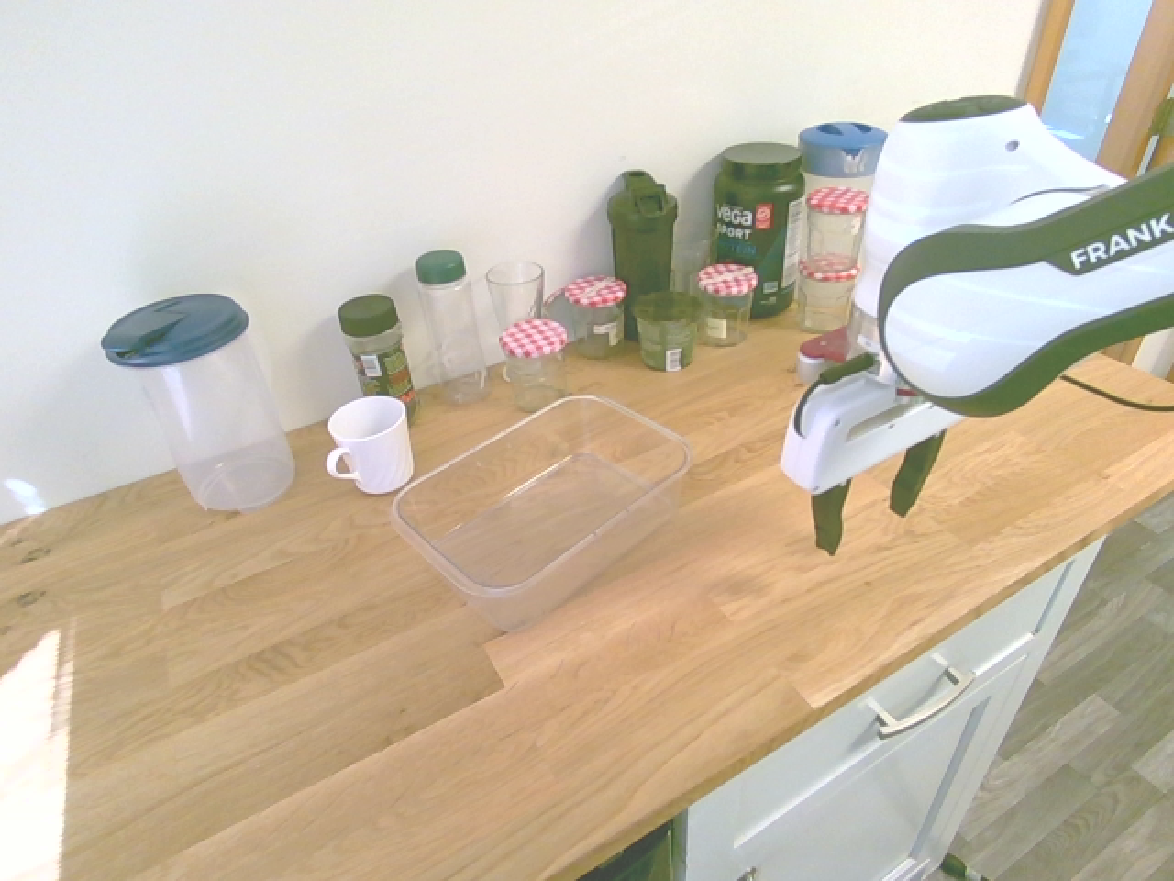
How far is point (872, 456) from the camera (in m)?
0.556
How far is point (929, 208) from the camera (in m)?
0.439
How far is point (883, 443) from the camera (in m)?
0.554
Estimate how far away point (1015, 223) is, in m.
0.356
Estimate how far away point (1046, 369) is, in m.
0.345
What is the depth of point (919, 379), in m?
0.389
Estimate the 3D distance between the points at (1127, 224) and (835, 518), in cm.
33.3
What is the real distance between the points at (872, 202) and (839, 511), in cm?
23.9
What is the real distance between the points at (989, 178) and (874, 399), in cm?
15.7
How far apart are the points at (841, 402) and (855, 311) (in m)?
0.068
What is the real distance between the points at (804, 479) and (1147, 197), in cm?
28.3
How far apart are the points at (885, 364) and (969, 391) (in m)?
0.140
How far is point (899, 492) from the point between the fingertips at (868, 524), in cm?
4.2
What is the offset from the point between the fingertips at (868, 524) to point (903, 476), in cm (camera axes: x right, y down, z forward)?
2.9, -4.2, -0.3
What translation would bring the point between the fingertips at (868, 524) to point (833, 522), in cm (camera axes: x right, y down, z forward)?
-4.6, -0.7, -4.6
